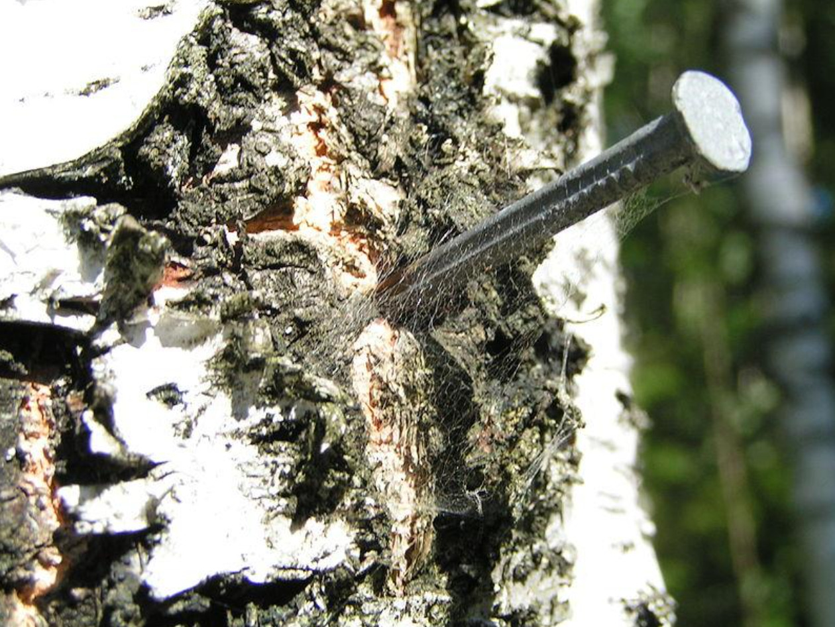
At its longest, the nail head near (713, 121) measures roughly 1.3 cm.
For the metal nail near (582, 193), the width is 0.5 cm.
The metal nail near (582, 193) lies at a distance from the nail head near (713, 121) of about 1.8 cm.
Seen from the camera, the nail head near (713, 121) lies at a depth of 15.0 cm.
